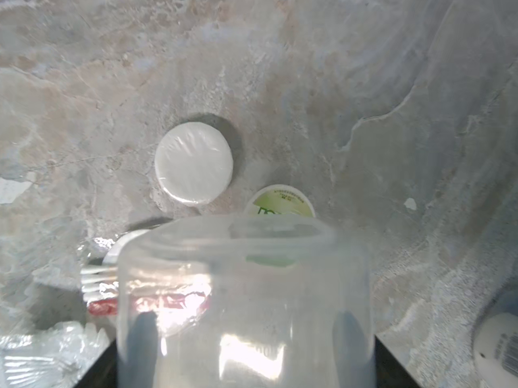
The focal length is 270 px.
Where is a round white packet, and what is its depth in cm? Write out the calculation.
Position in the image: (192, 164)
Endpoints: (172, 128), (214, 199)
Size in the image = sqrt((214 - 172)^2 + (199 - 128)^2) = 82 px
Actual size ≈ 4.8 cm
Depth = focal length * actual size / size in the image = 270 * 4.8 / 82 = 15.8 cm
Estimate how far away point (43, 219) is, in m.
0.163
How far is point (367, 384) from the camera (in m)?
0.073
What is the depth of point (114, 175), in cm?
17.0
